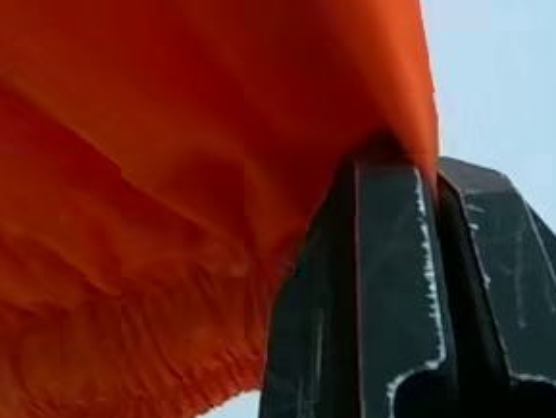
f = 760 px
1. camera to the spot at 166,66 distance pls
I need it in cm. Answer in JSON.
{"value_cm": 9.8}
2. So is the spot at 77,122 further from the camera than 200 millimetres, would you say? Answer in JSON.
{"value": false}
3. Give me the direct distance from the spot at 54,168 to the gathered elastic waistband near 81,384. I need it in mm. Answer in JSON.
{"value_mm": 36}
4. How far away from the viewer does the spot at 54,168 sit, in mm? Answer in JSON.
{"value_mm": 116}
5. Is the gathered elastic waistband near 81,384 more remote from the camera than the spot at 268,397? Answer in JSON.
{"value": true}
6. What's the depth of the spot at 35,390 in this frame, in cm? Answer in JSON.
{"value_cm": 13.3}
